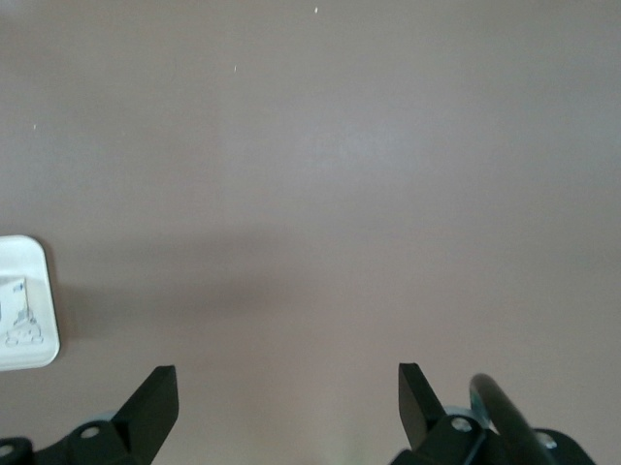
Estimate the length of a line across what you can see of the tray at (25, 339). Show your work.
True size ≈ 22.4 cm
Edge pixels: (30, 237), (30, 368)
Size in the image = 368 − 237 = 131 px
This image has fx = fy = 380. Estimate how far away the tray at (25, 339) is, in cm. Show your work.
Distance = focal length × true size / size in the image = 380 × 22.4 / 131 = 65.0 cm
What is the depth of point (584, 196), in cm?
65.5
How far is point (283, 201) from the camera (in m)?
0.624
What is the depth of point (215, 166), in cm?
61.0
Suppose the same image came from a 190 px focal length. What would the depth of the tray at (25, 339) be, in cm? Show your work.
Distance = focal length × true size / size in the image = 190 × 22.4 / 131 = 32.5 cm
